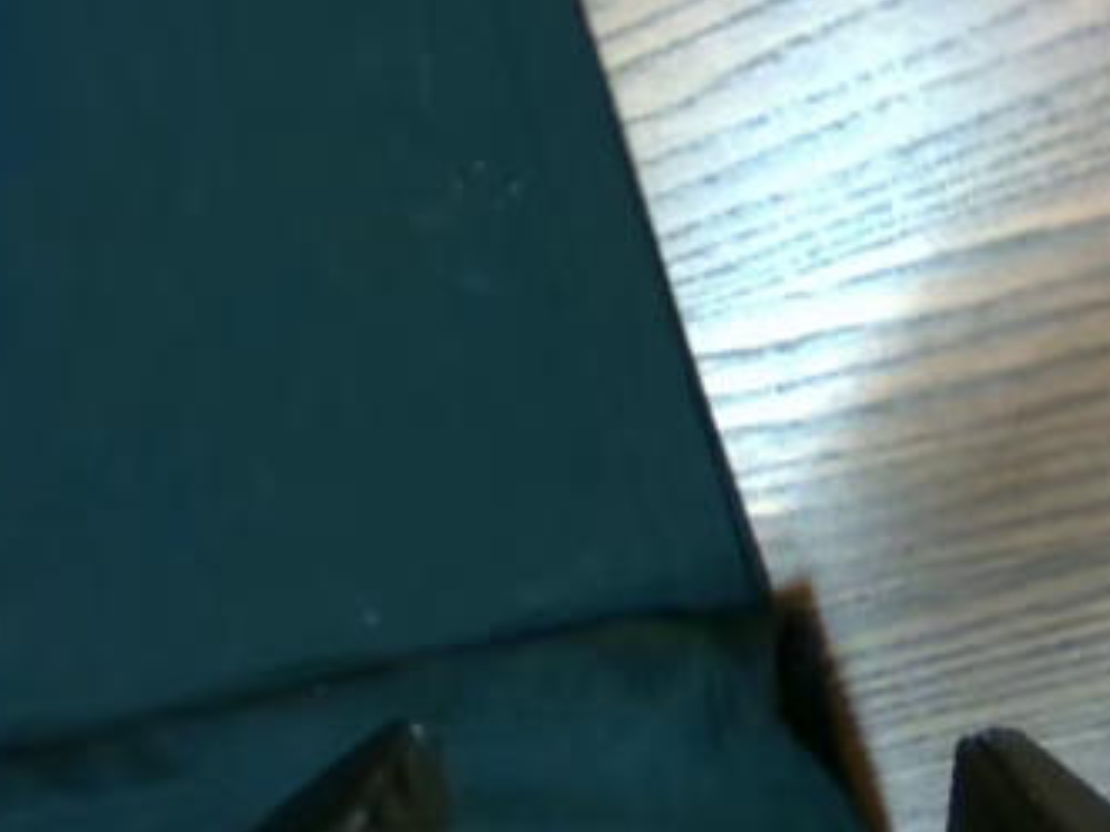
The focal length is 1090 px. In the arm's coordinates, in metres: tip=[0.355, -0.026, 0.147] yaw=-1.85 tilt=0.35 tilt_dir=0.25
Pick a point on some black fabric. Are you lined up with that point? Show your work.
Black fabric: pixel (162, 387)
Spot straight below the gripper: (823, 454)
Gap right in the picture ≈ -0.170 m
Gap up in the picture ≈ 0.010 m
Picture right, in the arm's axes = (cos(yaw), sin(yaw)) = (cos(-1.85), sin(-1.85)) = (-0.276, -0.961)
Picture up, in the arm's axes = (-sin(yaw), cos(yaw)) = (0.961, -0.276)
Move = gap right × picture right + gap up × picture up = -0.170 × (-0.276, -0.961) + 0.010 × (0.961, -0.276) = (0.057, 0.161) m
Goal = tip + move = (0.355, -0.026) + (0.057, 0.161) = (0.412, 0.135) m
Distance to move = √(0.057² + 0.161²) = 0.171 m
Lined up (within 0.02 m)? 0.171 ≥ 0.02, so no
